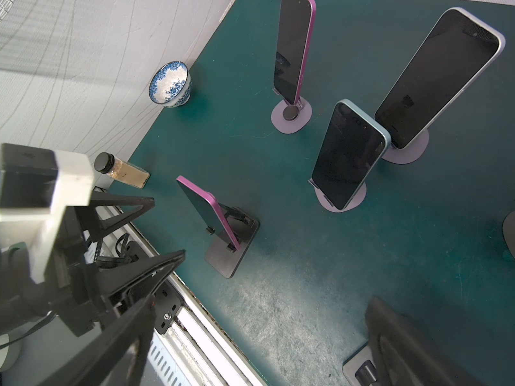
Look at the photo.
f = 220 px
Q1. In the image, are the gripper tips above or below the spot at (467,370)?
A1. In the image, the gripper tips are above the spot at (467,370).

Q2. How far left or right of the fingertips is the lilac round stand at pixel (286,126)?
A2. 60 millimeters to the right, roughly.

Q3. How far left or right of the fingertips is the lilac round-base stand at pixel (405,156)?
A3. 246 millimeters to the right, roughly.

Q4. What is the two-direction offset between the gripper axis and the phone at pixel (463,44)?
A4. Shift 212 millimeters to the right and 112 millimeters up.

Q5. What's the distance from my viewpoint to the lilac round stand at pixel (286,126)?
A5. Close to 461 millimeters.

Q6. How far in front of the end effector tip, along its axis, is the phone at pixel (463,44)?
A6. I'd say 203 millimeters.

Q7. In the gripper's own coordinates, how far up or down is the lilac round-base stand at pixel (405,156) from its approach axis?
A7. Go 31 millimeters down.

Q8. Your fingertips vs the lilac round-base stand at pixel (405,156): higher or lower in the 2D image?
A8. In the 2D image, the fingertips appear lower than the lilac round-base stand at pixel (405,156).

